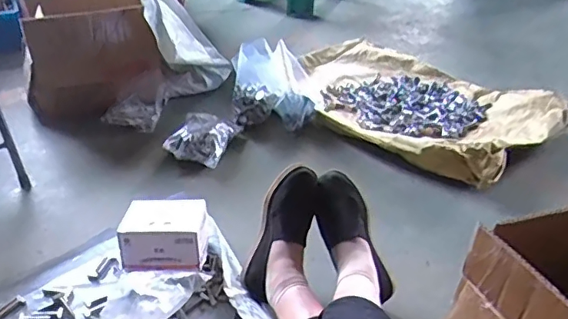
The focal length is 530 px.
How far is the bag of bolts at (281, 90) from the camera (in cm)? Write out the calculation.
Opposite edges: (283, 40), (283, 123)
Real size: about 21.7 cm
Apparent size = 123 - 40 = 83 px
Depth = focal length * real size / apparent size = 530 * 21.7 / 83 = 138.6 cm
